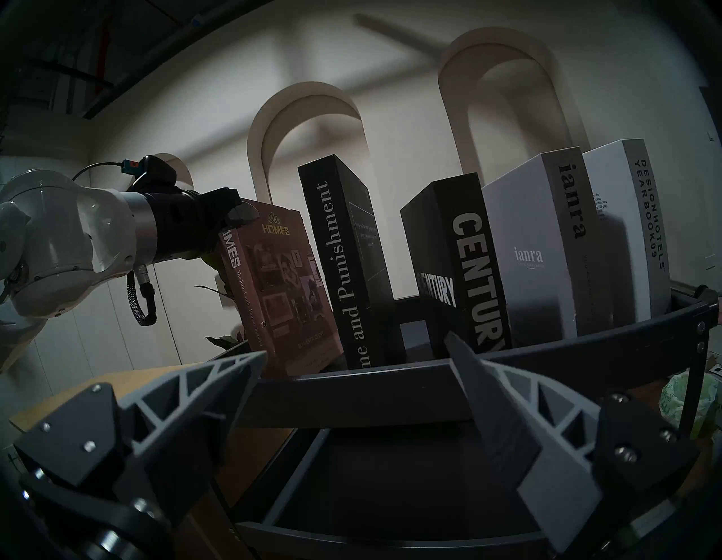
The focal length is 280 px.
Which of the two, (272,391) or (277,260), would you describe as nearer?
(272,391)

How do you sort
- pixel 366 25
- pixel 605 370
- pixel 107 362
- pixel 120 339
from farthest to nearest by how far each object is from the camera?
pixel 120 339, pixel 107 362, pixel 366 25, pixel 605 370

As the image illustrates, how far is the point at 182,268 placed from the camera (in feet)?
7.213

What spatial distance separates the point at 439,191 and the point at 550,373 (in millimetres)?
184

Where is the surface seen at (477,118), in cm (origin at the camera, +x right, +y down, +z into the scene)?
(76.7, -103.8, 162.3)

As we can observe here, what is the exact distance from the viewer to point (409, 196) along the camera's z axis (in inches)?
62.70

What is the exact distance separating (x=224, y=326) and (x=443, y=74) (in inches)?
96.19

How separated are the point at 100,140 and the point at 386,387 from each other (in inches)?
130.74

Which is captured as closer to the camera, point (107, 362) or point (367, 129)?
point (367, 129)

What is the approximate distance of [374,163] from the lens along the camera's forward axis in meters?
1.609

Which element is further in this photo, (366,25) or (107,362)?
(107,362)

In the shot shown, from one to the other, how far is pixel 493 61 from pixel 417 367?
7.106ft

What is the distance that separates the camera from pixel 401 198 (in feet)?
5.261

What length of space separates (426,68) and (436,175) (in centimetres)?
66.4

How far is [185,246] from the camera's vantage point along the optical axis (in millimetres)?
271

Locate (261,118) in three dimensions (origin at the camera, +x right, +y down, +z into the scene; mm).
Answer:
(-663, -1118, 1782)

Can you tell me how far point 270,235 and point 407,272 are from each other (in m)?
1.338

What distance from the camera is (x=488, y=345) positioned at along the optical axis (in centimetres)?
26.2

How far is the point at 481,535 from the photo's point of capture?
0.313m

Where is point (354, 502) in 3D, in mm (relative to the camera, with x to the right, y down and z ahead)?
(-4, 389, 440)

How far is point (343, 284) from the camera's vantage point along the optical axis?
0.270 meters

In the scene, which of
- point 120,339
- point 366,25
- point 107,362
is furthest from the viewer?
point 120,339

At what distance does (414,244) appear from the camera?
0.373 meters
